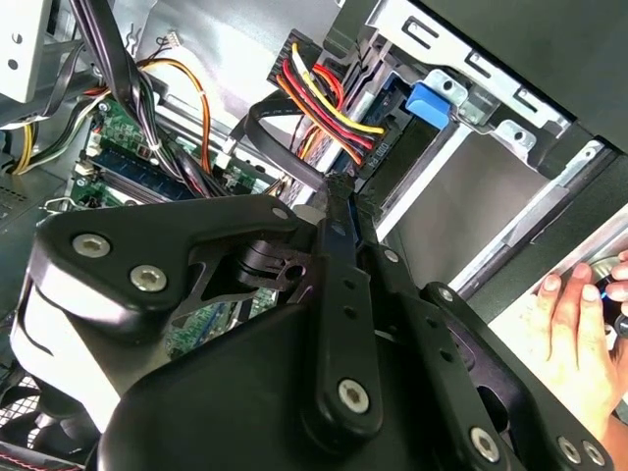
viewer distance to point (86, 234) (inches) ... 2.8
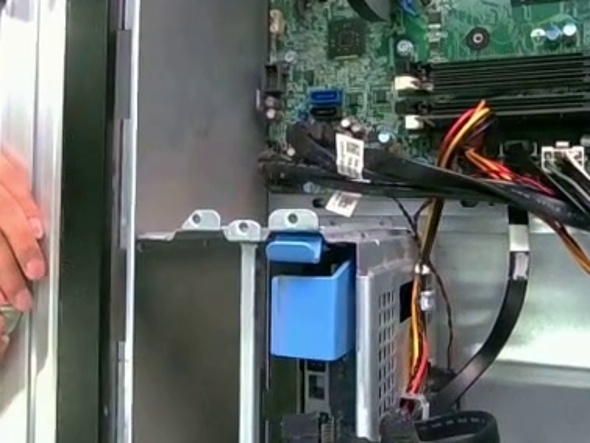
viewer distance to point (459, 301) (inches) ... 13.2
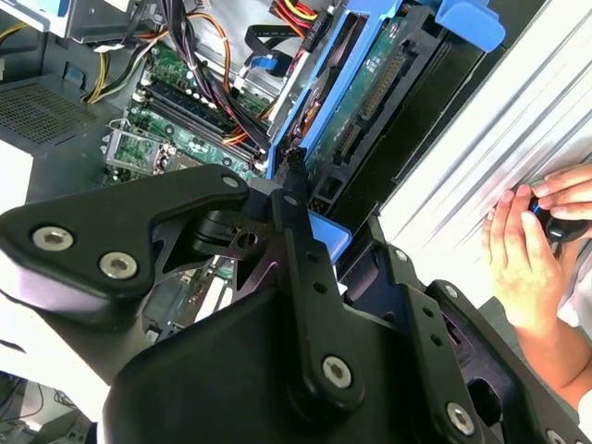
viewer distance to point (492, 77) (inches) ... 15.0
